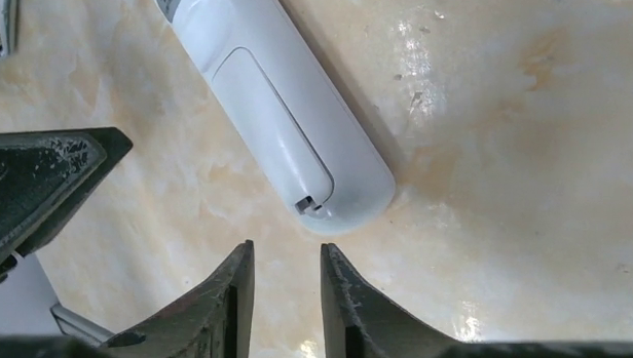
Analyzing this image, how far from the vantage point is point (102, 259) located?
387 mm

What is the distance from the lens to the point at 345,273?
0.372 feet

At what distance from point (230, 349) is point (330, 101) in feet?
0.305

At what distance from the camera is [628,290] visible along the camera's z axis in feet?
0.413

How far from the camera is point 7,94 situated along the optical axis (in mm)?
374

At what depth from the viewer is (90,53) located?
0.258 m

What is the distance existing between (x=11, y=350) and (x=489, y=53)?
125 mm

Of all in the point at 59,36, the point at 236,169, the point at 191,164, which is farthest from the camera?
the point at 59,36

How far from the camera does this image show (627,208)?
118mm

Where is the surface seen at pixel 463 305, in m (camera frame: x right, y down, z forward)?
(0.054, 0.046, 0.163)

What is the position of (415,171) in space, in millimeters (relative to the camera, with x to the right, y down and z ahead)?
(34, -2, 153)

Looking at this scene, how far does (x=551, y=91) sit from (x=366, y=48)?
0.057 meters

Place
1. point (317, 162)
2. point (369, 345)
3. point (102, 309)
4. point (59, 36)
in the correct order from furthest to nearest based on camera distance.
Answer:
point (102, 309)
point (59, 36)
point (317, 162)
point (369, 345)

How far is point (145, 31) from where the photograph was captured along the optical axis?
217 millimetres

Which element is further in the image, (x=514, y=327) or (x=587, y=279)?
(x=514, y=327)

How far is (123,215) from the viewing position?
0.320m

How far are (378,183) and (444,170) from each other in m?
0.022

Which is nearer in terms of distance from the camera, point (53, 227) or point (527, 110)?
point (527, 110)

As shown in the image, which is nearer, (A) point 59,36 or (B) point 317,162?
(B) point 317,162

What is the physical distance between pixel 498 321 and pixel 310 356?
0.381ft

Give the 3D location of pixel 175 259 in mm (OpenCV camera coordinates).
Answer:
(-95, 54, 295)

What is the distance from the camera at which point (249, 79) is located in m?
0.154

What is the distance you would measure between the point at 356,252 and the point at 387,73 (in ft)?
0.254
